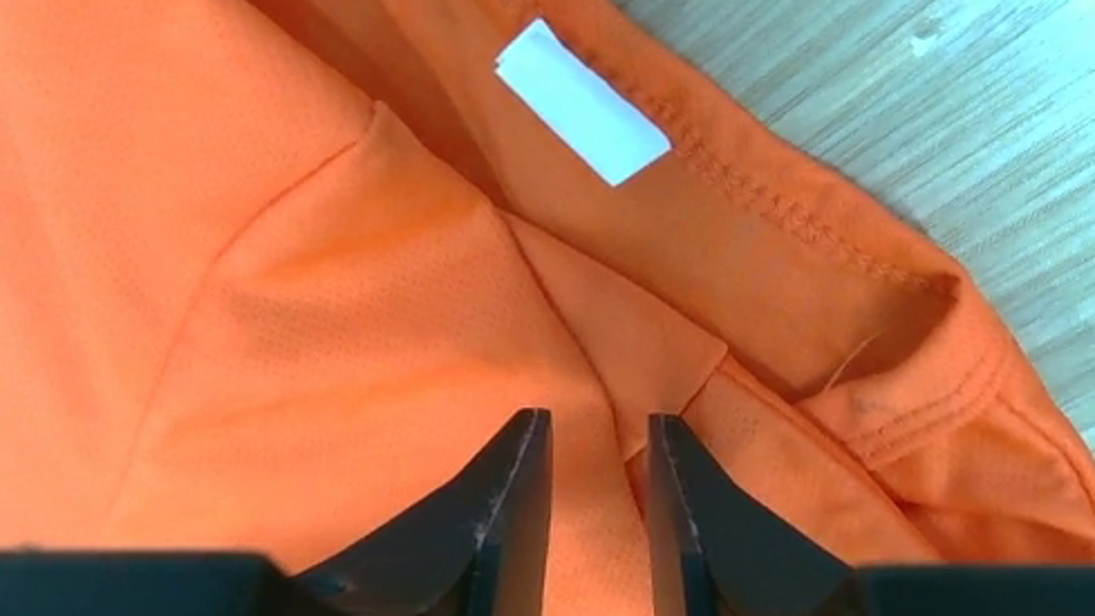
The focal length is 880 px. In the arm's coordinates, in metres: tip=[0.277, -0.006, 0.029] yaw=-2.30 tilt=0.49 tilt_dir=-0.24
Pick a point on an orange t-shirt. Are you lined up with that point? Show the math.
Orange t-shirt: pixel (240, 249)
Spot straight below the gripper: (608, 401)
Error right in the picture ≈ -0.069 m
Error up in the picture ≈ 0.024 m
Picture right, in the arm's axes = (cos(yaw), sin(yaw)) = (cos(-2.30), sin(-2.30)) = (-0.666, -0.746)
Picture up, in the arm's axes = (-sin(yaw), cos(yaw)) = (0.746, -0.666)
Move = error right * picture right + error up * picture up = -0.069 * (-0.666, -0.746) + 0.024 * (0.746, -0.666) = (0.064, 0.035) m
Target = tip + move = (0.277, -0.006) + (0.064, 0.035) = (0.341, 0.029) m
Length of the move = sqrt(0.064^2 + 0.035^2) = 0.073 m
Lined up (within 0.02 m)? 0.073 >= 0.02, so no
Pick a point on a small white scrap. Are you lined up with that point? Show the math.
Small white scrap: pixel (614, 137)
Spot straight below the gripper: (608, 401)
Error right in the picture ≈ -0.001 m
Error up in the picture ≈ 0.046 m
Picture right, in the arm's axes = (cos(yaw), sin(yaw)) = (cos(-2.30), sin(-2.30)) = (-0.666, -0.746)
Picture up, in the arm's axes = (-sin(yaw), cos(yaw)) = (0.746, -0.666)
Move = error right * picture right + error up * picture up = -0.001 * (-0.666, -0.746) + 0.046 * (0.746, -0.666) = (0.035, -0.030) m
Target = tip + move = (0.277, -0.006) + (0.035, -0.030) = (0.312, -0.036) m
Length of the move = sqrt(0.035^2 + (-0.030)^2) = 0.046 m
Lined up (within 0.02 m)? 0.046 >= 0.02, so no
